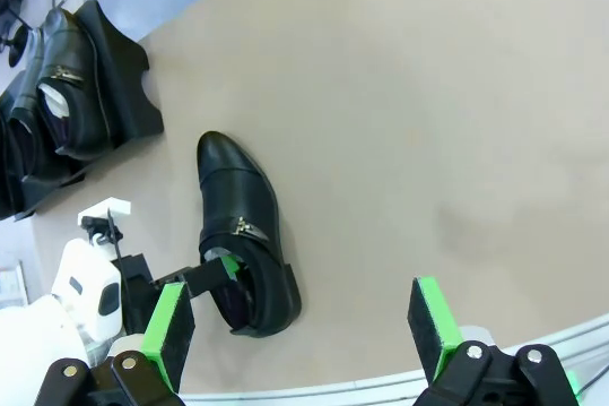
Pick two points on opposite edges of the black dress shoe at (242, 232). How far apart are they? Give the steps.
Real size ≈ 9.8 cm
Opposite edges: (200, 243), (279, 223)
Size in the image = √((279 − 200)² + (243 − 223)²) = 81 px
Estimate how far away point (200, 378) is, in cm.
56.1
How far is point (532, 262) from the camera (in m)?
0.382
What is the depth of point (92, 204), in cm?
69.1
